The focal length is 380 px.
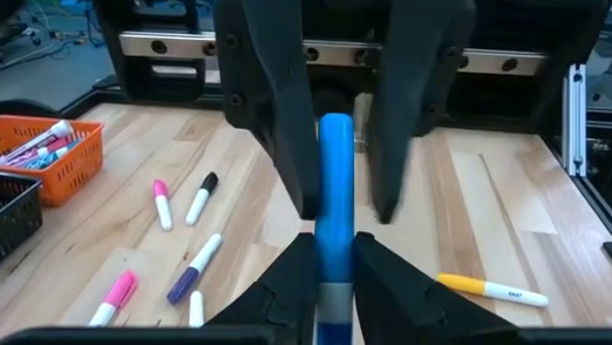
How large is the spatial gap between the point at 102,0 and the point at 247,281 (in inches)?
9.99

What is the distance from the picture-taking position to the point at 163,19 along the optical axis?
6.05 inches

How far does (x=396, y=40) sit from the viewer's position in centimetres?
12.6

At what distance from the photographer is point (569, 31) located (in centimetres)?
14.5

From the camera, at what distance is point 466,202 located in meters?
0.435

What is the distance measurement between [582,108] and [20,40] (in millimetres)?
4839

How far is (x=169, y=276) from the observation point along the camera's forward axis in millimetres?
340

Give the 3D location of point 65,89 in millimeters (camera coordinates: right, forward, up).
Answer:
(-1891, 2956, 648)

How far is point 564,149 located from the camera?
0.503 meters

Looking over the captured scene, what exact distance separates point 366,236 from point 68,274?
1.119 ft

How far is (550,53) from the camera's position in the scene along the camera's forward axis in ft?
0.495

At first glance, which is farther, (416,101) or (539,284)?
(539,284)

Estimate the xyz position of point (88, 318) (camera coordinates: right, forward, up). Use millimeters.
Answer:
(-178, 301, -119)

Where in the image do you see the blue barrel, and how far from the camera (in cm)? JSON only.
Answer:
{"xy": [334, 195], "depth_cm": 10.4}

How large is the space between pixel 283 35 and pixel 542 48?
10.7 centimetres

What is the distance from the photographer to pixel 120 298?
12.18 inches

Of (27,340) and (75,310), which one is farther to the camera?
(75,310)

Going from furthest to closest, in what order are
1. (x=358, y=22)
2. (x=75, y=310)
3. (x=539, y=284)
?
(x=539, y=284) → (x=75, y=310) → (x=358, y=22)
